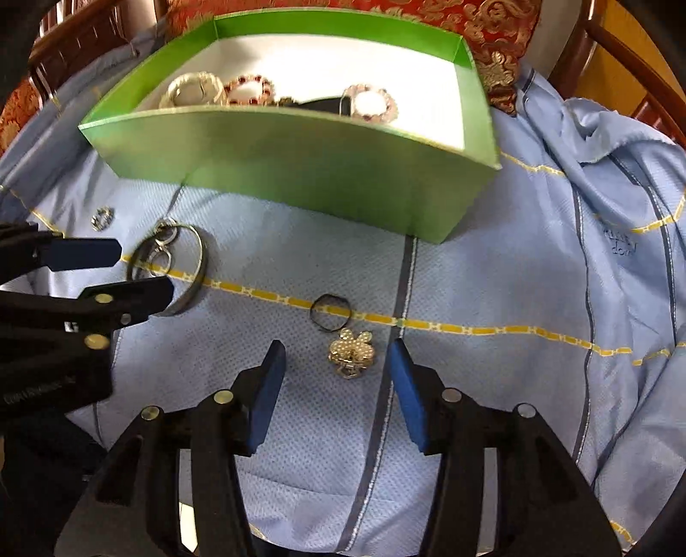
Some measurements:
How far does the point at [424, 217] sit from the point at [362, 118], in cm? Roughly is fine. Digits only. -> 11
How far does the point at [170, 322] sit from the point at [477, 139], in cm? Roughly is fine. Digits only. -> 20
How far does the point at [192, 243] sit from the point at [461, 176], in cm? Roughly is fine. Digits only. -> 15
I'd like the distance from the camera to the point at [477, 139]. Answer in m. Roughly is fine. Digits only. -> 0.11
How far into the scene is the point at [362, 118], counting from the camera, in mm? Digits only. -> 184
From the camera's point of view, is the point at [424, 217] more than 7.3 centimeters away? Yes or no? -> Yes
